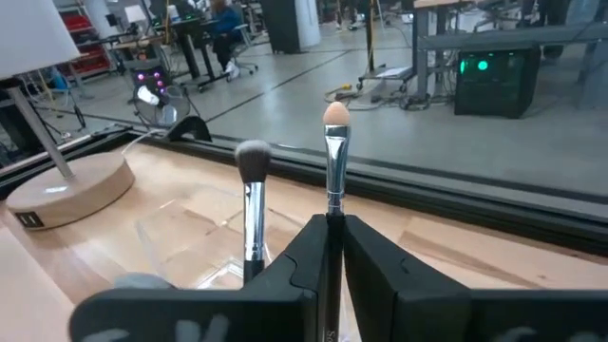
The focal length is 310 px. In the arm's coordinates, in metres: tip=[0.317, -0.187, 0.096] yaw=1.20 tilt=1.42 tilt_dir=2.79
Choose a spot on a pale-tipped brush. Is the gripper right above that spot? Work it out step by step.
Pale-tipped brush: pixel (334, 162)
Where the gripper would land: (334, 224)
Error right in the image ≈ 0.003 m
Error up in the image ≈ 0.006 m
Image right, in the arm's axes = (cos(yaw), sin(yaw)) = (cos(1.20), sin(1.20)) = (0.362, 0.932)
Image up, in the arm's axes = (-sin(yaw), cos(yaw)) = (-0.932, 0.362)
Move = error right × image right + error up × image up = 0.003 × (0.362, 0.932) + 0.006 × (-0.932, 0.362) = (-0.005, 0.005) m
Goal = tip + move = (0.317, -0.187) + (-0.005, 0.005) = (0.312, -0.182) m
Distance to move = √((-0.005)² + 0.005²) = 0.007 m
Lined up (within 0.02 m)? 0.007 < 0.02, so yes
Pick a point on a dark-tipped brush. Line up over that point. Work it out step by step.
Dark-tipped brush: pixel (253, 194)
Where the gripper would land: (334, 224)
Error right in the image ≈ -0.044 m
Error up in the image ≈ 0.063 m
Image right, in the arm's axes = (cos(yaw), sin(yaw)) = (cos(1.20), sin(1.20)) = (0.362, 0.932)
Image up, in the arm's axes = (-sin(yaw), cos(yaw)) = (-0.932, 0.362)
Move = error right × image right + error up × image up = -0.044 × (0.362, 0.932) + 0.063 × (-0.932, 0.362) = (-0.075, -0.018) m
Goal = tip + move = (0.317, -0.187) + (-0.075, -0.018) = (0.242, -0.205) m
Distance to move = √((-0.075)² + (-0.018)²) = 0.077 m
Lined up already (within 0.02 m)? 0.077 ≥ 0.02, so no
